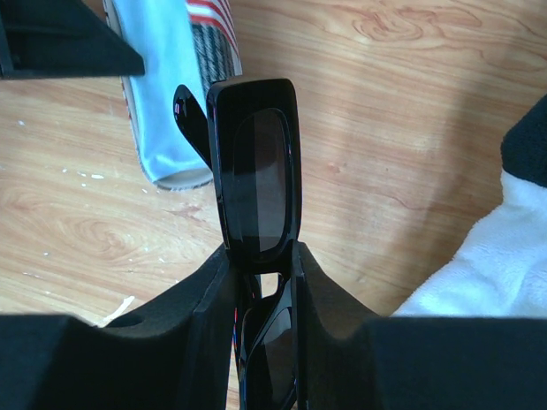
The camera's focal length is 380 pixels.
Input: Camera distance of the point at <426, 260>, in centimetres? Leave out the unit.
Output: 27.3
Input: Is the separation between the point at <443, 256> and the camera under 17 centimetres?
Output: No
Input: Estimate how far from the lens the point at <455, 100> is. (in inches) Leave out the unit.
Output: 9.9
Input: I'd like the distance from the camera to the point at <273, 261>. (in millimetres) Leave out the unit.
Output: 127
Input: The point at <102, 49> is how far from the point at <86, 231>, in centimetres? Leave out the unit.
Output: 14.1
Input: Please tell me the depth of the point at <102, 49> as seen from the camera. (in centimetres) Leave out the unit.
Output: 22.6
